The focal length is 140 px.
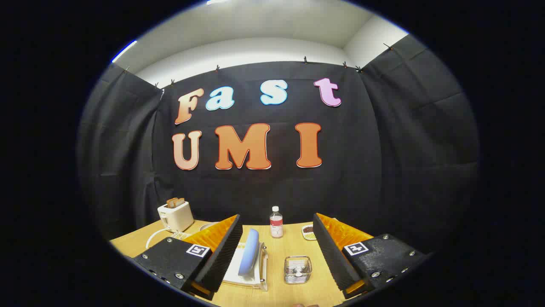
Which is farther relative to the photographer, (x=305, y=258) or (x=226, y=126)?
(x=226, y=126)

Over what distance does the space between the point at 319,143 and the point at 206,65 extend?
4.163 ft

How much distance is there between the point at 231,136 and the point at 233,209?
516 millimetres

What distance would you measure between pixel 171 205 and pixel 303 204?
0.752 m

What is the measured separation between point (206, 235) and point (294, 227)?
69.4 cm

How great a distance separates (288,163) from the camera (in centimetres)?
79.7

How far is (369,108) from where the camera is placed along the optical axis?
748 millimetres

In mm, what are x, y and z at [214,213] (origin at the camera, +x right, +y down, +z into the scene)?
(-407, 412, 798)

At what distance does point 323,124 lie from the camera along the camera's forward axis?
80.4 centimetres

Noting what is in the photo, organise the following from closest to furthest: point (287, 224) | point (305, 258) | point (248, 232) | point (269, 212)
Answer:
1. point (305, 258)
2. point (248, 232)
3. point (287, 224)
4. point (269, 212)

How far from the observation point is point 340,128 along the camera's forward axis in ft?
2.624

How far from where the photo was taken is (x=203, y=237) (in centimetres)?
8.6

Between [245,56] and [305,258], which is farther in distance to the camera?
[245,56]

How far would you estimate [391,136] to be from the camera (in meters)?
0.646

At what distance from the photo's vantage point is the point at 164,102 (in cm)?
83.9

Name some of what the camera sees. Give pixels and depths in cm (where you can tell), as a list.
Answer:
- wooden table (294,245): 48.7 cm
- blue plate (249,252)
- white dish rack (234,277)
- small wire basket (297,269)
- white toaster (175,215): 49.9 cm
- small clear bottle (276,222)

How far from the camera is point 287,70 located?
83.1cm

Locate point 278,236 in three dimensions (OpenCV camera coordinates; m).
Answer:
(0.011, 0.397, 0.541)
